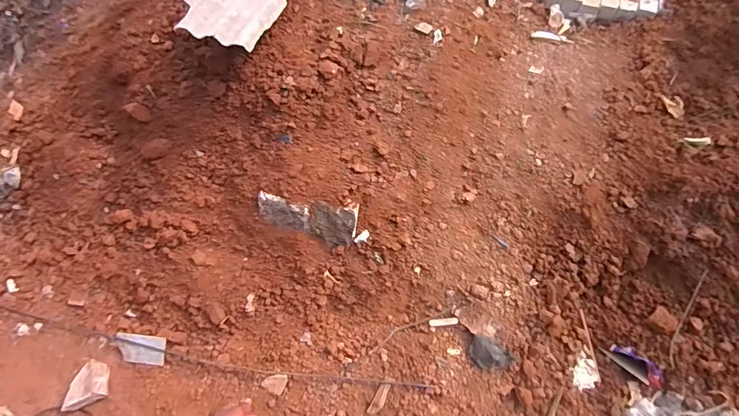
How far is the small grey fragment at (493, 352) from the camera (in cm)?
144.2
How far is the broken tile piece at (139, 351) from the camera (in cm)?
149.2
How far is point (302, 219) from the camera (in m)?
1.459
